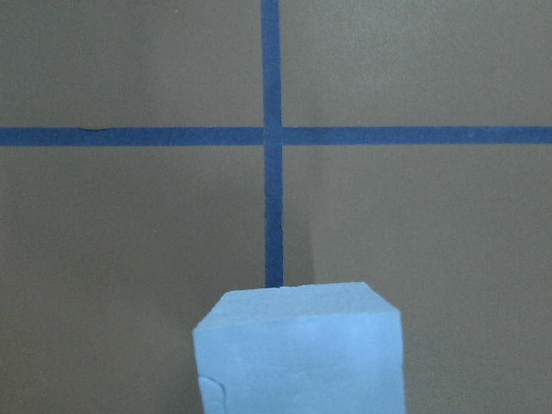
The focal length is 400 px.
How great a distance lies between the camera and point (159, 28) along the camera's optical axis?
0.218 meters

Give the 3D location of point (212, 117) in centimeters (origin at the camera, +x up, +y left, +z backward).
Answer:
(5.0, 3.5, -21.8)

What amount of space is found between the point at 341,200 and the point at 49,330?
173 millimetres

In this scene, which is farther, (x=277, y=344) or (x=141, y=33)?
(x=141, y=33)

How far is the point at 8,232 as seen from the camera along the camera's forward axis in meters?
0.215

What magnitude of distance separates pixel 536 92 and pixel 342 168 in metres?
0.118

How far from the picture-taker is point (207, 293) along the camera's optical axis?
0.712ft

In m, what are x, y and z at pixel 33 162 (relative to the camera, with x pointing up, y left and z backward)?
(0.025, 0.131, -0.215)

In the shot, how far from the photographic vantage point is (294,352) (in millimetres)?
115

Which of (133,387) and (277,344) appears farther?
(133,387)

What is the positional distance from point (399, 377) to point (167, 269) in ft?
0.457

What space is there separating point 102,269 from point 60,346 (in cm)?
4.7

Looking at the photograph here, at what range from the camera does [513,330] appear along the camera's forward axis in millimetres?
222

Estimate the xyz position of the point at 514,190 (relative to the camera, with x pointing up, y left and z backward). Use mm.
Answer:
(10, -133, -223)

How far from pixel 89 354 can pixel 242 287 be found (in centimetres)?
9.0

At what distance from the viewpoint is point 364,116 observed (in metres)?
0.221

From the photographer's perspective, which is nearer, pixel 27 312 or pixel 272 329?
pixel 272 329

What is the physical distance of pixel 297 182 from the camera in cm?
21.9

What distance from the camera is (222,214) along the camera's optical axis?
0.218m

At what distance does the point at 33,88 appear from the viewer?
21.6 centimetres

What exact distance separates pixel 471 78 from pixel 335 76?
0.076m
